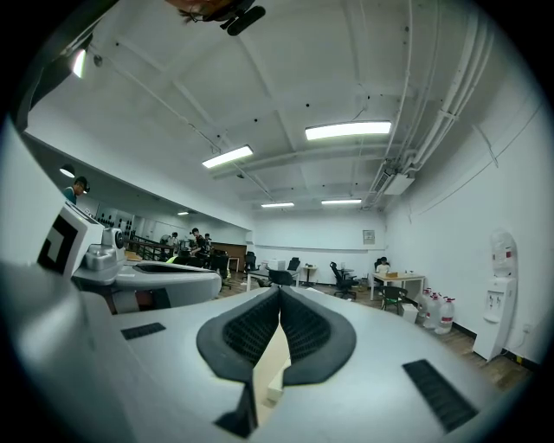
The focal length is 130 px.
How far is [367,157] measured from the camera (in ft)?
7.920

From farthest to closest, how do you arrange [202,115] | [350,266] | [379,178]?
[350,266]
[379,178]
[202,115]

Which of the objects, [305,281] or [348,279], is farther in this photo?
[305,281]

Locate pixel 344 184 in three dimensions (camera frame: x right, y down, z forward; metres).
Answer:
(2.161, -1.268, 3.954)

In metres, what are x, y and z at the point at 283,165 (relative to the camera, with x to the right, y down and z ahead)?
(0.128, -1.460, 3.154)

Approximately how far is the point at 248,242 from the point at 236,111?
5.300 metres

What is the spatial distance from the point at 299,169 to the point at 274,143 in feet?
3.557

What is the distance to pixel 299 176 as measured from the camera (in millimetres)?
3897

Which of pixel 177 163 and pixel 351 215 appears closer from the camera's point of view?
pixel 177 163

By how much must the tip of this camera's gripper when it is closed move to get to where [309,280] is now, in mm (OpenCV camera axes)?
(1280, 2317, 4937)

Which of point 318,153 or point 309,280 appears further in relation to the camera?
point 309,280

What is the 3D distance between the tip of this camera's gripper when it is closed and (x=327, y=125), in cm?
205.2

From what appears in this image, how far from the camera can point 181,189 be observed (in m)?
3.085

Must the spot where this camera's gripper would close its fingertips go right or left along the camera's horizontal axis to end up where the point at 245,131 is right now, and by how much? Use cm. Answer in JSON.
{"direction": "left", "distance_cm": 74.5}

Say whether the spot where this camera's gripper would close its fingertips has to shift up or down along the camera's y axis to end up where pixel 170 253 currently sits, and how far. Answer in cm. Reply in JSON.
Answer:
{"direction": "down", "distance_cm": 78.8}

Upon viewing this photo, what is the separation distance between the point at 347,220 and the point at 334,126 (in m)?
4.217

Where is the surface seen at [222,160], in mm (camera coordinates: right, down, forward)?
(-1094, -1236, 2319)

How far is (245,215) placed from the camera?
19.050 feet

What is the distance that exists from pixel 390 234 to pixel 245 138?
5.492 m

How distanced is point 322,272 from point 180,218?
6.900m

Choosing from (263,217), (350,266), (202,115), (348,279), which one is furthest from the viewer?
(263,217)

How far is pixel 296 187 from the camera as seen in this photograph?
4.514 m

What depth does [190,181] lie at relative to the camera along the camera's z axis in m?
3.341

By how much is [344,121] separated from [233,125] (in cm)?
234.6

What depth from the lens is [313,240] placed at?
5.313 meters

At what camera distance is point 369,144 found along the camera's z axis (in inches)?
87.18

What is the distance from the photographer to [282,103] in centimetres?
189.5
